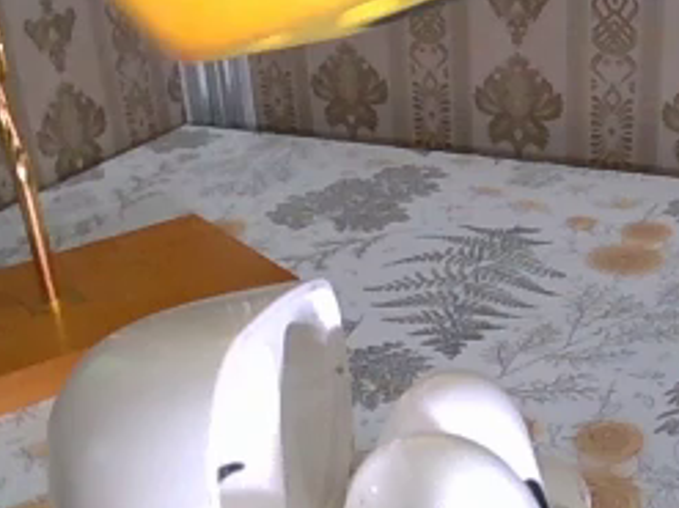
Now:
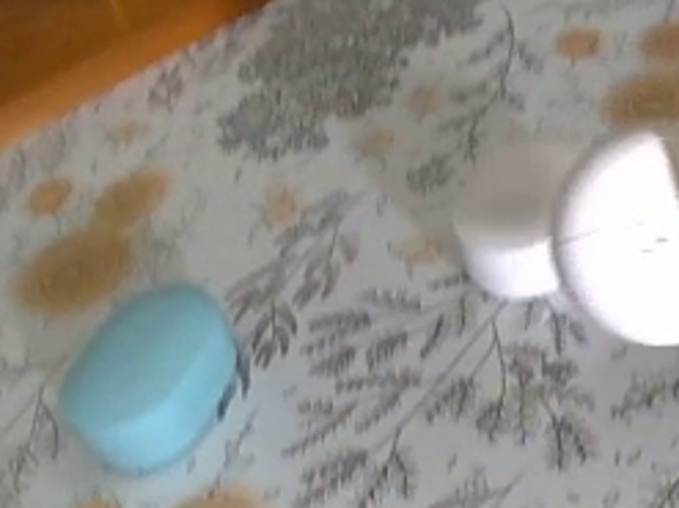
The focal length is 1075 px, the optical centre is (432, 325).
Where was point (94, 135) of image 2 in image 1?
[9, 450]
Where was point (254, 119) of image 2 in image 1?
hidden
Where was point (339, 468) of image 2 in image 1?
out of view
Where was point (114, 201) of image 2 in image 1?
out of view
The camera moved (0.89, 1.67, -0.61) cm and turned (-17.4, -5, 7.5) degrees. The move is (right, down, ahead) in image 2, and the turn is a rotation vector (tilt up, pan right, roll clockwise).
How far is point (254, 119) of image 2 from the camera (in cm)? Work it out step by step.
In image 1: hidden, so can't triangulate
Depth by eye ≈ 44.0 cm
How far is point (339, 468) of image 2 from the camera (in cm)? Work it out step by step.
In image 1: out of view, so can't triangulate
Depth by eye ≈ 30.0 cm
